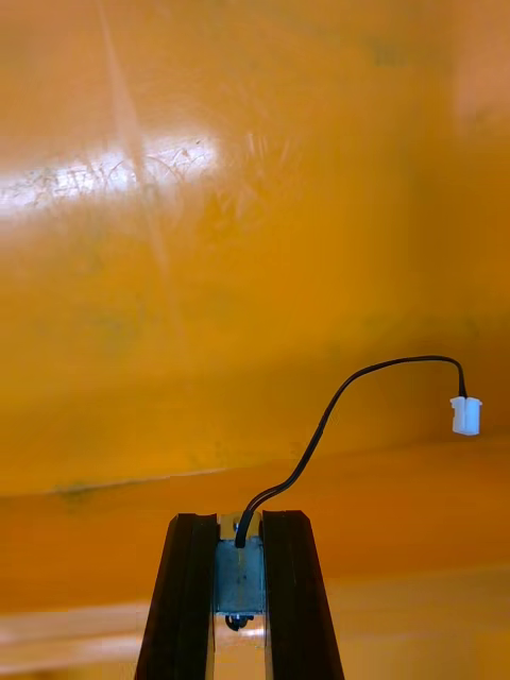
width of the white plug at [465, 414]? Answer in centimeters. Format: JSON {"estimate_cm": 1.3}
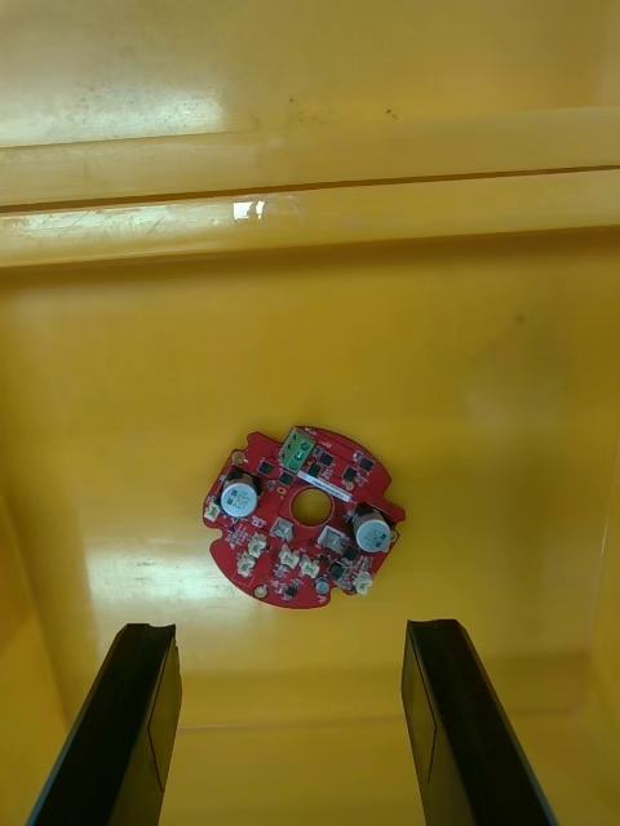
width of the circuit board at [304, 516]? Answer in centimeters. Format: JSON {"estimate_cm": 8.8}
